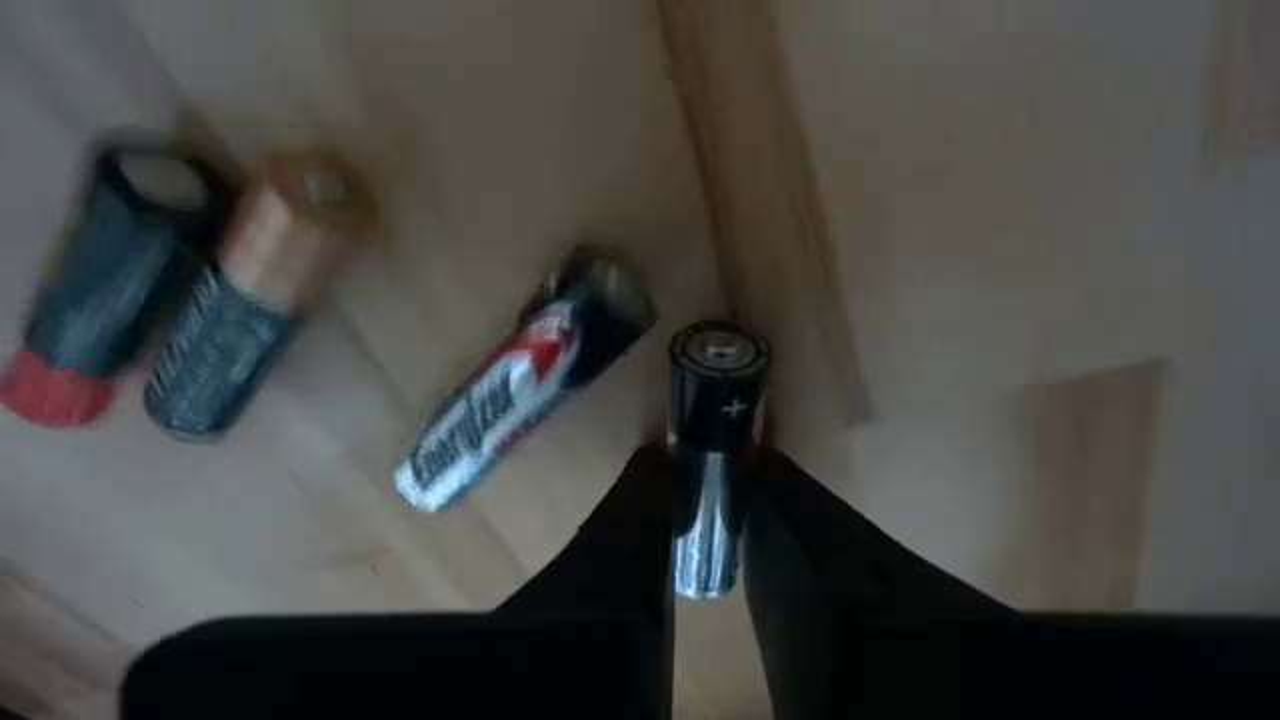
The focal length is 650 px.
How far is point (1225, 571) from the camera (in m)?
0.123
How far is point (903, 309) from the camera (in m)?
0.096
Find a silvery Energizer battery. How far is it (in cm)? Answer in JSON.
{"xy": [589, 317], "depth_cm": 9.2}
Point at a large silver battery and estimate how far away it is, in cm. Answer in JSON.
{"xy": [717, 349], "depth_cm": 9.3}
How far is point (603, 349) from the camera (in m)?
0.095
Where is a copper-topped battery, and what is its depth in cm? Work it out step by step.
Position in the image: (305, 217)
Edge pixels: (243, 289), (343, 165)
Size in the image = √((343 - 243)² + (289 - 165)²) = 159 px
Physical size ≈ 2.2 cm
Distance = focal length · physical size / size in the image = 650 · 2.2 / 159 = 9.0 cm
